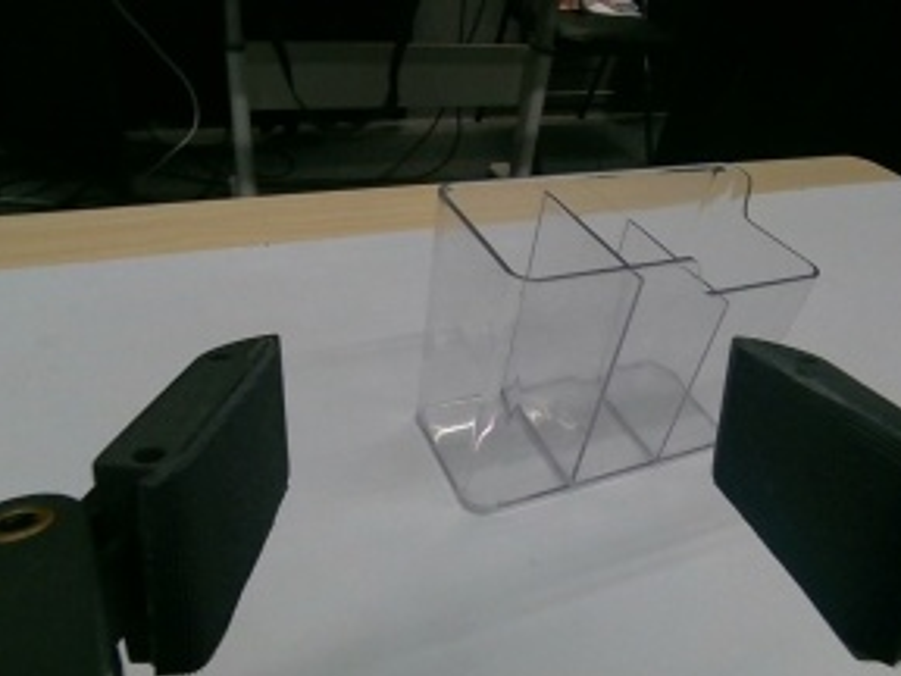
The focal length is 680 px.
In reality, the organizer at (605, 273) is 13.7 cm wide.
